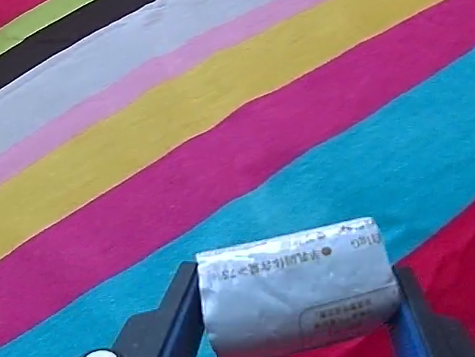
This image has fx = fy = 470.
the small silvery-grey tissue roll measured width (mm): 27
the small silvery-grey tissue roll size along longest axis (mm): 43
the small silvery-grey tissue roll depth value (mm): 100
